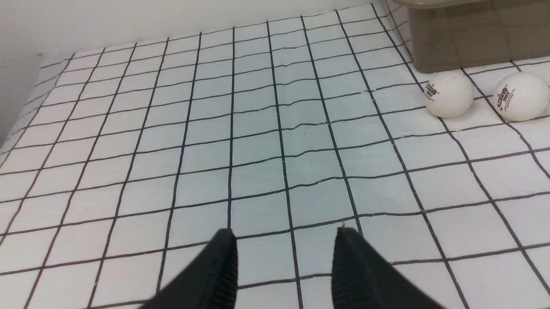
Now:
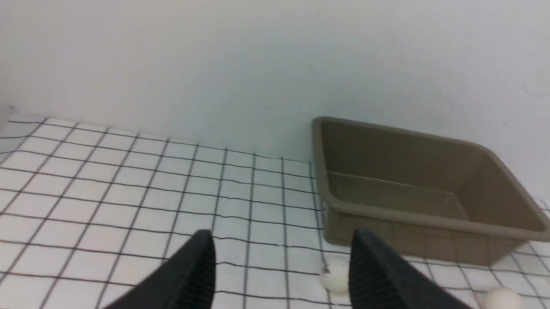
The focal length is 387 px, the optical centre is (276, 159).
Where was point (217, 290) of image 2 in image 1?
[302, 154]
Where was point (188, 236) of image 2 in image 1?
[251, 113]
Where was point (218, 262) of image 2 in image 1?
[294, 128]
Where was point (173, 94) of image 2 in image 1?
out of view
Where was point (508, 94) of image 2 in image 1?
out of view
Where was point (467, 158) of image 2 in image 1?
out of view
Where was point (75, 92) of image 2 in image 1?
[90, 19]
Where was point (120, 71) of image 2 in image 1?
out of view
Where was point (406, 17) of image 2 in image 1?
out of view
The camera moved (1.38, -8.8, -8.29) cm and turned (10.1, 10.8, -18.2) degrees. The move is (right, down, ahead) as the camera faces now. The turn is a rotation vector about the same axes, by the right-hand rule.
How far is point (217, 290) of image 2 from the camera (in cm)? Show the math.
Match in image 1: (302, 154)
Lens distortion: small
Corrected for the turn = (302, 154) rotated by (-10.1, -10.8, 18.2) degrees = (219, 219)
Shift in y = 219 - 290 = -71 px
Pixels from centre = 219 - 159 = 60 px
Depth = (focal length · move down - pixels from centre · move ahead) / shift = (387 · (-8.8) - 60 · (-8.29)) / (-71) = (-3405.6 - (-497.4)) / (-71) = -2908.2 / (-71) = 41.0 cm
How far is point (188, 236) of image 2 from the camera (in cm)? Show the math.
Match in image 1: (251, 113)
Lens distortion: small
Corrected for the turn = (251, 113) rotated by (-10.1, -10.8, 18.2) degrees = (183, 163)
Shift in y = 163 - 236 = -73 px
Pixels from centre = 163 - 159 = 4 px
Depth = (focal length · move down - pixels from centre · move ahead) / shift = (387 · (-8.8) - 4 · (-8.29)) / (-73) = (-3405.6 - (-33.16)) / (-73) = -3372.44 / (-73) = 46.2 cm
